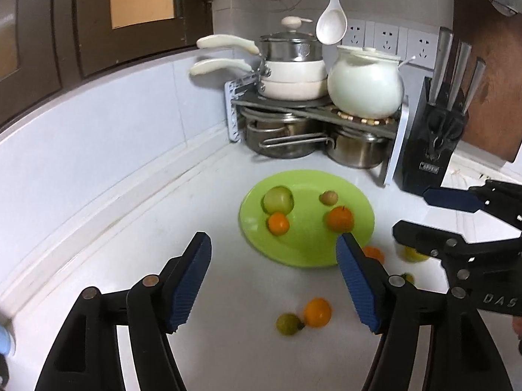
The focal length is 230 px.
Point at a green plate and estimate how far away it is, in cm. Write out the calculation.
Pixel: (361, 222)
Opposite edges: (237, 219), (375, 219)
Size in pixels = 375 - 237 = 138 px
True size ~ 22.5 cm
Depth = focal length * true size / size in pixels = 230 * 22.5 / 138 = 37.5 cm
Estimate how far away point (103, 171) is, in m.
0.332
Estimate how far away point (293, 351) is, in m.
0.207
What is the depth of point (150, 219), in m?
0.379
